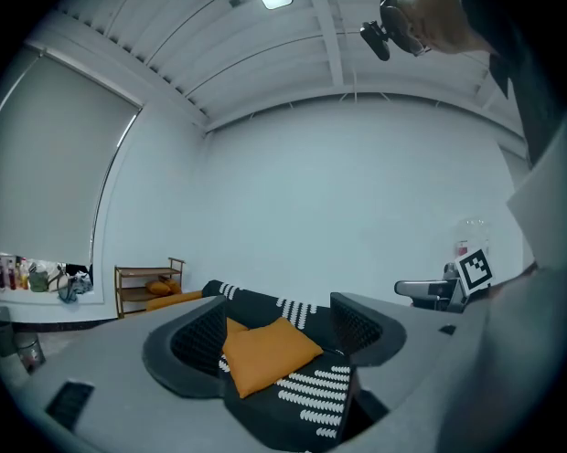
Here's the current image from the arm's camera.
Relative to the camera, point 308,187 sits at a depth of 111.3 cm.
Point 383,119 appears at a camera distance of 96.1 cm.
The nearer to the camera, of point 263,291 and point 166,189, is point 263,291.
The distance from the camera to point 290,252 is 107.1 cm.
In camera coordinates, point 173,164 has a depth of 135.5 cm.
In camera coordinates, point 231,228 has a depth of 131.4 cm.
